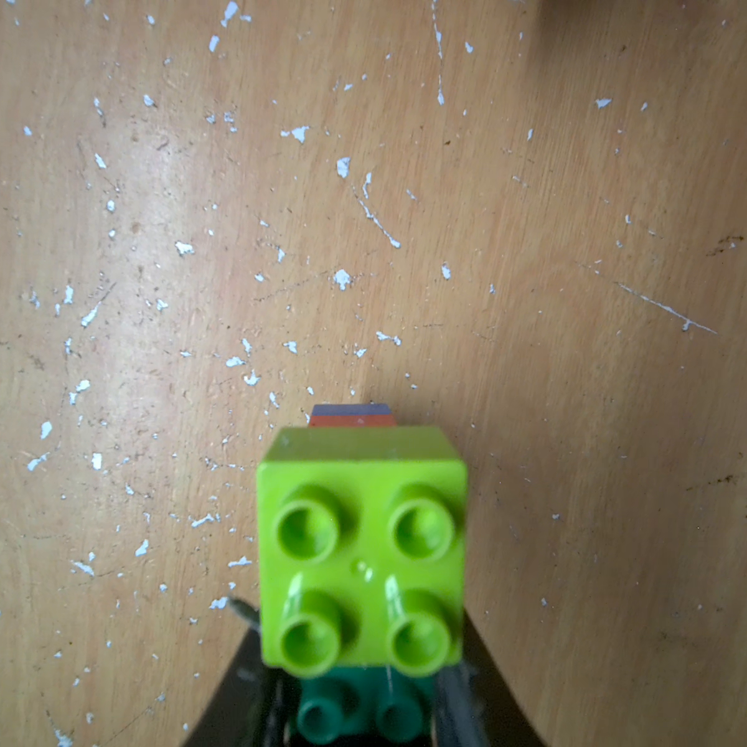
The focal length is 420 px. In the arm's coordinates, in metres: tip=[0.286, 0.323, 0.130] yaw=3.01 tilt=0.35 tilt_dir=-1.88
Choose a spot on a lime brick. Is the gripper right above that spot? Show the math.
Lime brick: at (360, 549)
Where the gripper would land: (334, 444)
Offset right in the image: about -0.001 m
Offset up in the image: about 0.029 m (as if seen from straight overhead; perspective puts the point's pixel below the landing spot)
Image right, in the arm's axes = (cos(yaw), sin(yaw)) = (cos(3.01), sin(3.01)) = (-0.991, 0.131)
Image up, in the arm's axes = (-sin(yaw), cos(yaw)) = (-0.131, -0.991)
Move = offset right * image right + offset up * image up = -0.001 * (-0.991, 0.131) + 0.029 * (-0.131, -0.991) = (-0.003, -0.029) m
Target = tip + move = (0.286, 0.323) + (-0.003, -0.029) = (0.283, 0.294) m
Distance to move = sqrt((-0.003)^2 + (-0.029)^2) = 0.029 m
Lined up (within 0.02 m)? 0.029 >= 0.02, so no
